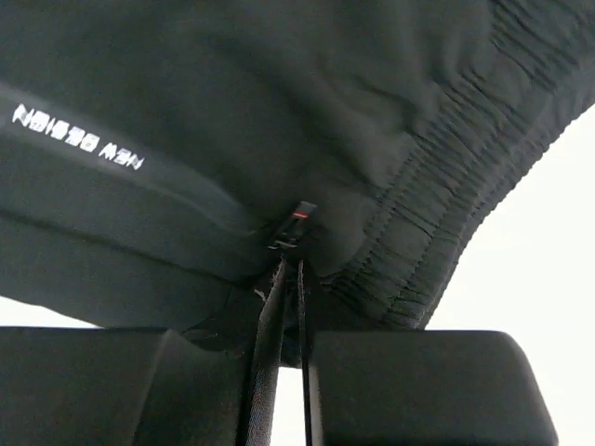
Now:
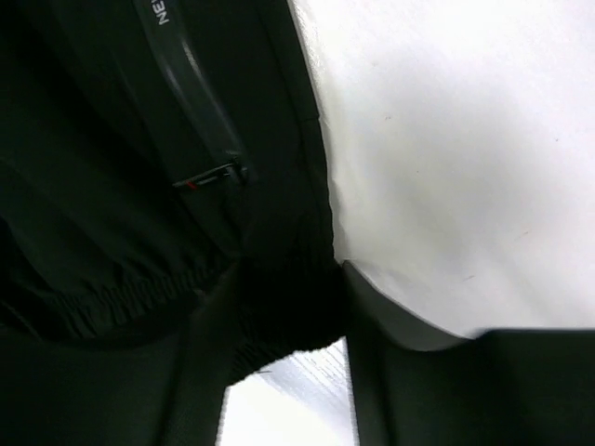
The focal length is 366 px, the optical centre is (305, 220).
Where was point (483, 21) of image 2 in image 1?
[572, 159]
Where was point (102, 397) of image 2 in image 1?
on the gripper
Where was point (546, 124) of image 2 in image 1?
[579, 221]
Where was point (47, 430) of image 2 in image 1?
on the gripper
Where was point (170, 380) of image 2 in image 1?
on the gripper
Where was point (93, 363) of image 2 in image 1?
on the gripper
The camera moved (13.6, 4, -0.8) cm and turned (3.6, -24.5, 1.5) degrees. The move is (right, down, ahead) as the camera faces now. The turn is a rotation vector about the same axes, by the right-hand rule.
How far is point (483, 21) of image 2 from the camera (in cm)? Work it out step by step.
In image 1: (572, 159)
Lens distortion: small
Corrected for the turn = (572, 159) rotated by (-3.6, 24.5, -1.5) degrees = (943, 138)
Shift in x = 943 - 483 = 460 px
Pixels from centre = 943 - 305 = 638 px
Depth = (focal length * move right - pixels from centre * move ahead) / shift = (366 * 13.6 - 638 * (-0.8)) / 460 = (4977.6 - (-510.4)) / 460 = 5488 / 460 = 11.9 cm
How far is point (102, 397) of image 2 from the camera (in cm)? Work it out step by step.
In image 1: it moves with the camera, so can't triangulate
Estimated depth ≈ 4.9 cm
